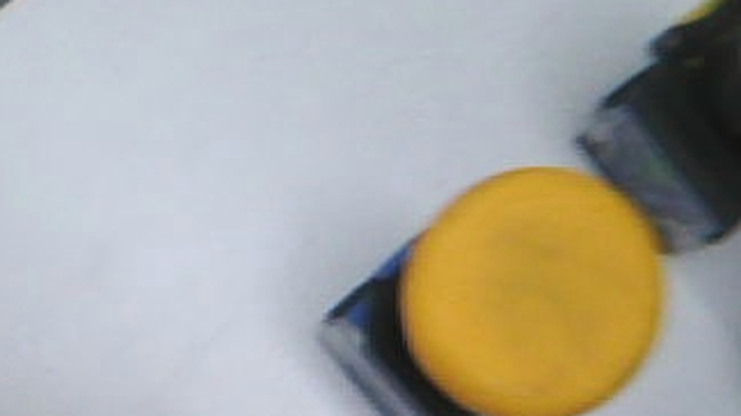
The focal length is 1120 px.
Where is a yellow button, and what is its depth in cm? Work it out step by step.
Pixel: (534, 286)
Edges: (448, 393), (624, 197)
Size in the image = sqrt((624 - 448)**2 + (393 - 197)**2) = 263 px
Actual size ~ 3.8 cm
Depth = focal length * actual size / size in the image = 1120 * 3.8 / 263 = 16.2 cm
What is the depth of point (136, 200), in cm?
23.6
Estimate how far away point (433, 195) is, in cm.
23.9
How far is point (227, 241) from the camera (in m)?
0.236
